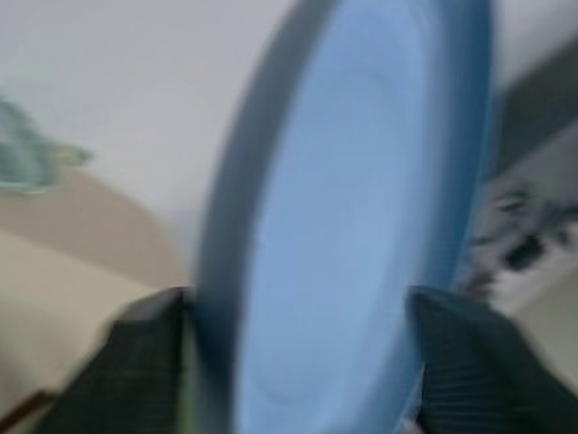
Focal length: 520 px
Question: How far is pixel (283, 84) from where the picture was taken? Answer in cm. Just the number.
Answer: 9.4

Question: Depth of pixel (446, 163) minus depth of pixel (335, 97)? Answer in cm. Just the number.
Answer: 7.6

Question: From this vantage point, how far off is pixel (164, 302)? Answer in cm. Just the number.
Answer: 8.9

Question: What's the distance between pixel (135, 375) and pixel (335, 97)? Answer in cm. Just the number.
Answer: 10.9

Question: Which is closer to the camera if you compare pixel (135, 375) and pixel (441, 205)?
Answer: pixel (135, 375)

Question: Work out how far pixel (429, 216) is from the camera's viewpoint. Answer in cm. Just the number.
Answer: 23.7

Question: How far is pixel (164, 302) located from pixel (283, 84)? Answer in cm. Just the number.
Answer: 4.4

